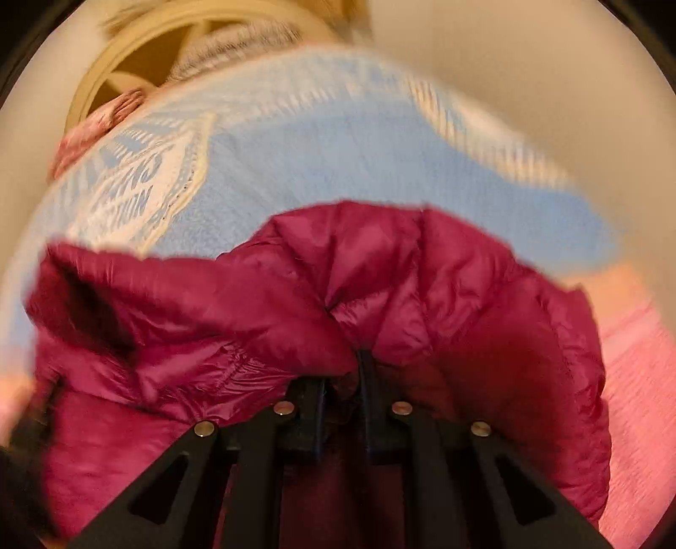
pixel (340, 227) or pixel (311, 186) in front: pixel (340, 227)
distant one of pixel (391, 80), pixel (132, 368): pixel (391, 80)
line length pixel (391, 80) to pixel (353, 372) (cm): 41.8
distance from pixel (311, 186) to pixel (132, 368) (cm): 17.2
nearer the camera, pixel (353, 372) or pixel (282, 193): pixel (353, 372)
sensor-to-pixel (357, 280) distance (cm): 10.9
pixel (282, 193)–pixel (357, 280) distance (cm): 11.5
